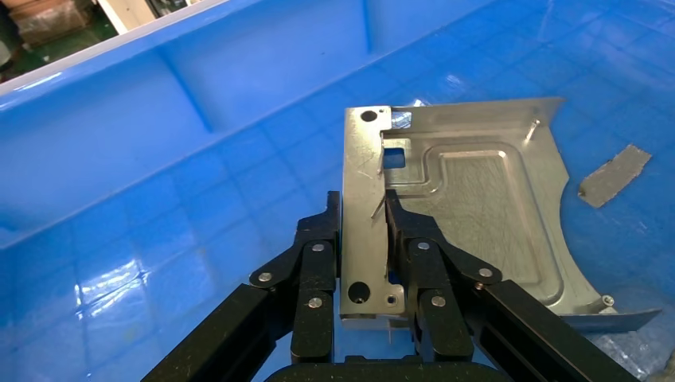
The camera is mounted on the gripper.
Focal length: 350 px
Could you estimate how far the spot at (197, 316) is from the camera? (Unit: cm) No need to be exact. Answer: 22 cm
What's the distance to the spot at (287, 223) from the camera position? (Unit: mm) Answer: 247 mm
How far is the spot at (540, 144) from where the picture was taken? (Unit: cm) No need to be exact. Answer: 23 cm
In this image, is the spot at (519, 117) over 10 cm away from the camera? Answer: Yes
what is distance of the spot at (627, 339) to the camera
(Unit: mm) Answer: 181 mm
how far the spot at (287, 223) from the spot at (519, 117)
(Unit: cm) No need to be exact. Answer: 17 cm
